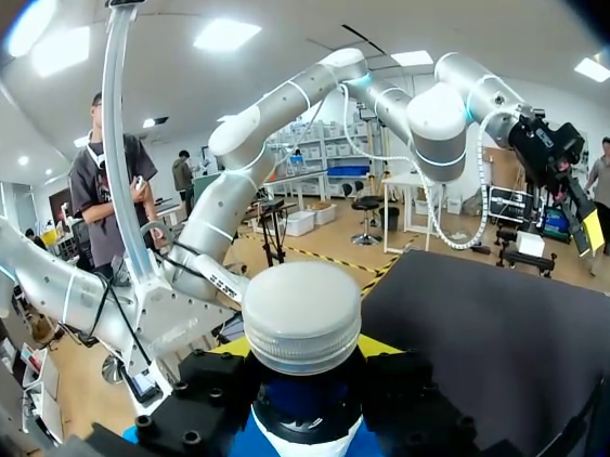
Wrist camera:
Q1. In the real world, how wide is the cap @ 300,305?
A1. roughly 4.0 centimeters

